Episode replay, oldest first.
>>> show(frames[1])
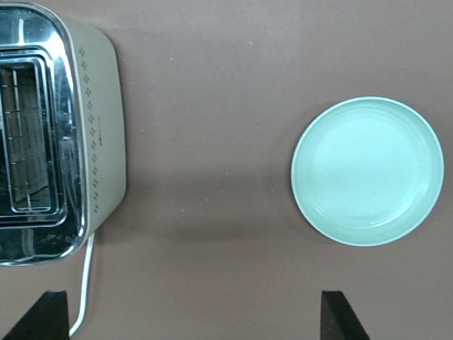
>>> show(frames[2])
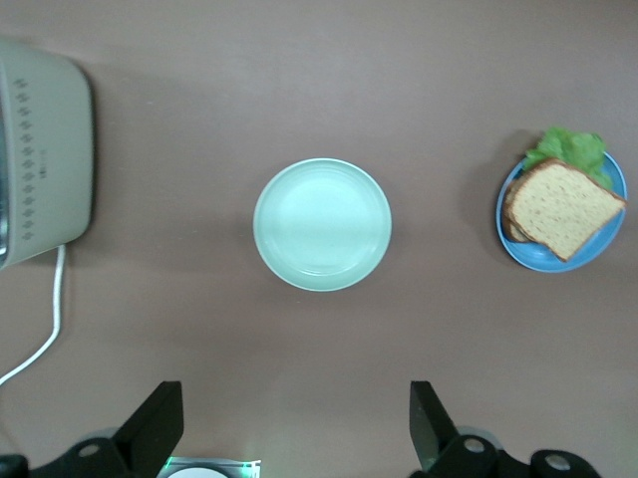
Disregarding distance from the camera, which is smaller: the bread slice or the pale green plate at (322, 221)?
The bread slice

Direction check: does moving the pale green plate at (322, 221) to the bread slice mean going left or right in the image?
Right

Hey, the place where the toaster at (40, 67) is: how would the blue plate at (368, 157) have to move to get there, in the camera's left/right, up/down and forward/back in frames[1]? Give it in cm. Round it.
Left by 36 cm, up by 9 cm, back by 18 cm

